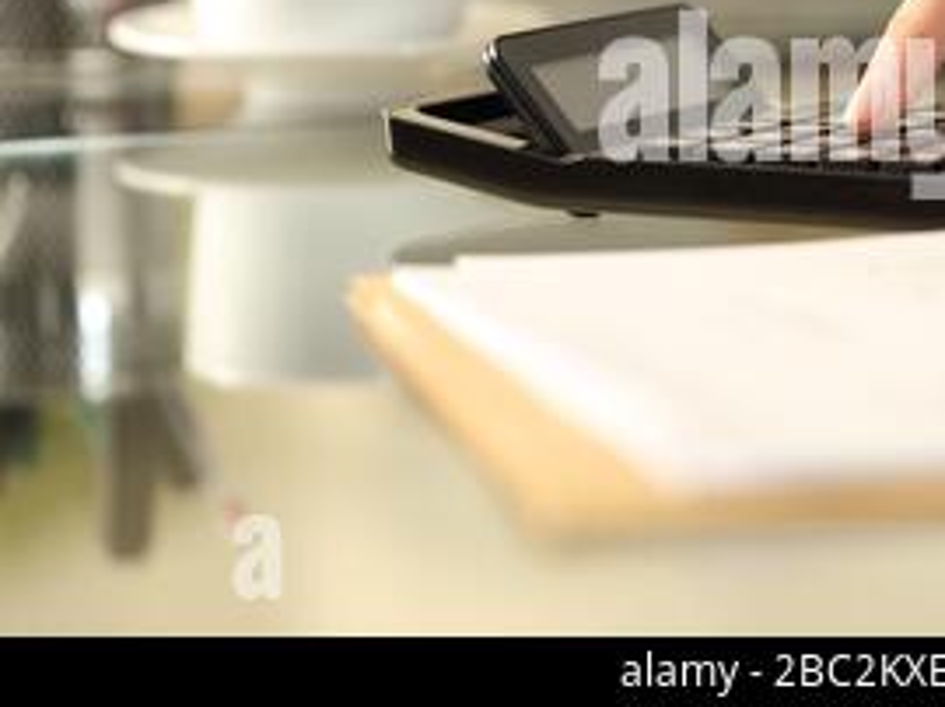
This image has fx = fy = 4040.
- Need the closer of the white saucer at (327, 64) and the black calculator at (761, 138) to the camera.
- The black calculator
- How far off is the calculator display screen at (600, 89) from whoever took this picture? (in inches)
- About 40.1 inches
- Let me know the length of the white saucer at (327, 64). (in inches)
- About 5.0 inches
